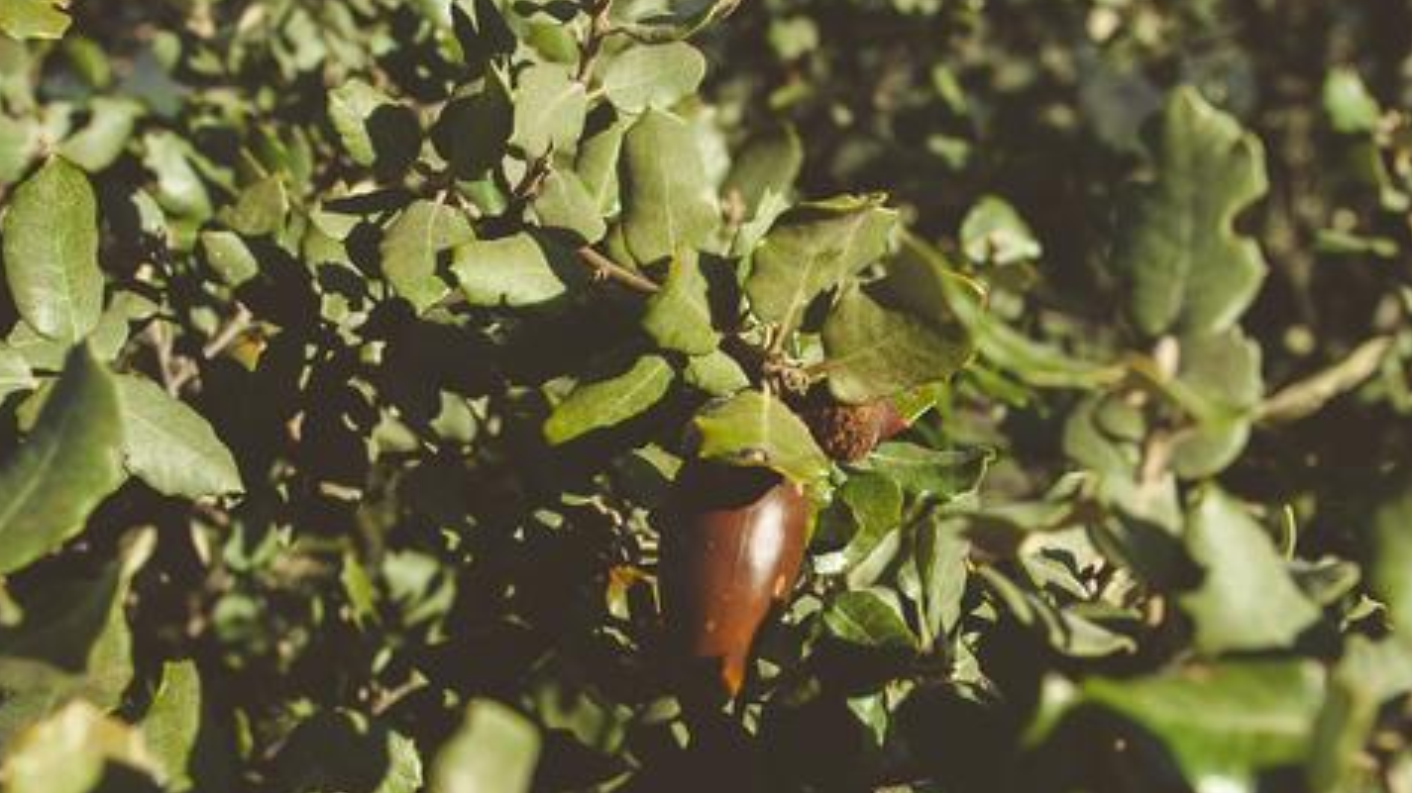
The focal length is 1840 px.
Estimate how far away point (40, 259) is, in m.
0.208
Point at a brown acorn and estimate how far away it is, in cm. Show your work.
Position in the image: (729, 559)
Opposite edges: (723, 687), (750, 467)
Size in the image = √((750 - 723)² + (687 - 467)²) = 222 px
Physical size ≈ 2.5 cm
Depth = focal length · physical size / size in the image = 1840 · 2.5 / 222 = 20.7 cm
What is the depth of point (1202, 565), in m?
0.162
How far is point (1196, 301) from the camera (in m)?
0.173
